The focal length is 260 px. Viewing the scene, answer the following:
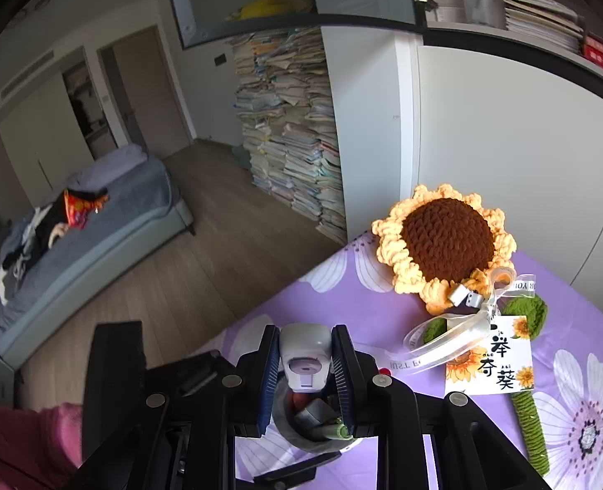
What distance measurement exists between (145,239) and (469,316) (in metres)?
1.471

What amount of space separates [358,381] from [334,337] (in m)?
0.036

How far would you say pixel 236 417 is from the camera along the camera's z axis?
6.0cm

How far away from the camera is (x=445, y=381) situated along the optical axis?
8.44 inches

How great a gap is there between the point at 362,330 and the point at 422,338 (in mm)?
76

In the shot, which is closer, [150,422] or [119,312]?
[150,422]

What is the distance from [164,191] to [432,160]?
123.9cm

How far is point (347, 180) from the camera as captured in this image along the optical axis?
83.0 centimetres

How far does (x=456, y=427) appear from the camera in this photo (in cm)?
4.6

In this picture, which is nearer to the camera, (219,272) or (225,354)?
(225,354)

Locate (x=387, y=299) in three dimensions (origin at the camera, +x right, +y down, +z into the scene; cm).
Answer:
(11.1, 6.9, 31.3)

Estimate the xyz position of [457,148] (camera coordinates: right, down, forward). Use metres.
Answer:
(0.377, -0.244, 0.511)

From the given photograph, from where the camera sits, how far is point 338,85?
0.616 m

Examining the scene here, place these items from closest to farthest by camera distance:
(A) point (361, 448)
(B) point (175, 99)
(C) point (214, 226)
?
(A) point (361, 448), (C) point (214, 226), (B) point (175, 99)

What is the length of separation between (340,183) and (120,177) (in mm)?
1454

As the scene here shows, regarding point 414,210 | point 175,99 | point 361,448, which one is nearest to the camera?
point 361,448

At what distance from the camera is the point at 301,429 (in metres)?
0.141

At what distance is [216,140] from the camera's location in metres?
2.821

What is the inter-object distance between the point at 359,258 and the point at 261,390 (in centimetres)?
31.9

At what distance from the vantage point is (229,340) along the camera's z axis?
302mm

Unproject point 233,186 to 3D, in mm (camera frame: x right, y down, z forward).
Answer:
(-510, -442, 1842)

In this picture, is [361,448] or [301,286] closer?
[361,448]

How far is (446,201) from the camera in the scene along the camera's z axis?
30.6cm
